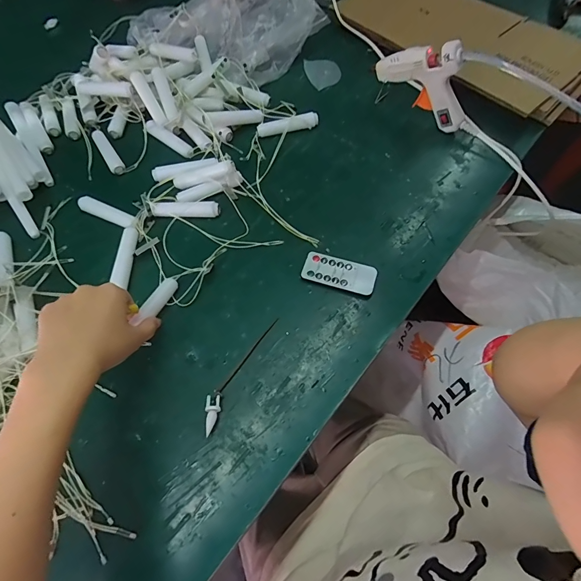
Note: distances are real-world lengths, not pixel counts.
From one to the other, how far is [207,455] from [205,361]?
0.092 metres

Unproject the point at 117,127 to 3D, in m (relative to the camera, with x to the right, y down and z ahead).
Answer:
(-0.263, -0.248, 0.538)

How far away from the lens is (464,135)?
516 mm

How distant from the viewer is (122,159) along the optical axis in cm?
51.5

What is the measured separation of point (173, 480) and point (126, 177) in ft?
1.342

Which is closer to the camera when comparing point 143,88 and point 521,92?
point 521,92

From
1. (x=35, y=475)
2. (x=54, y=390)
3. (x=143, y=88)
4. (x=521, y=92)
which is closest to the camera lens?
(x=35, y=475)

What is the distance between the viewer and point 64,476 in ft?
1.101

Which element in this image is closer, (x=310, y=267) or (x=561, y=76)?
(x=310, y=267)

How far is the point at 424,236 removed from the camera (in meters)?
0.443

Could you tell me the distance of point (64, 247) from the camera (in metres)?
0.455

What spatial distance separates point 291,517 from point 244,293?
0.390 m

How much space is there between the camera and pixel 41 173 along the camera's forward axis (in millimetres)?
493

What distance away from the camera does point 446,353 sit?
0.675m

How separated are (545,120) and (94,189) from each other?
66.9cm

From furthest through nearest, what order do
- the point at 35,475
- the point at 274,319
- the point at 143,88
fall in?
the point at 143,88 > the point at 274,319 > the point at 35,475

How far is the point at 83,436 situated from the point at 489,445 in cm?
58.3

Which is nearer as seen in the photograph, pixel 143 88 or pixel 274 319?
pixel 274 319

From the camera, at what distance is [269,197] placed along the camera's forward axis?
47.6 centimetres

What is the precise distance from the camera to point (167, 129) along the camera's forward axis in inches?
20.74

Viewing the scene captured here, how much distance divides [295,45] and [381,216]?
35.0 centimetres

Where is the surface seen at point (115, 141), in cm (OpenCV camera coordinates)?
(-26.4, -22.4, 53.3)

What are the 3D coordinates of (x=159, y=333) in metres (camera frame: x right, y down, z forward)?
(-0.147, 0.048, 0.398)
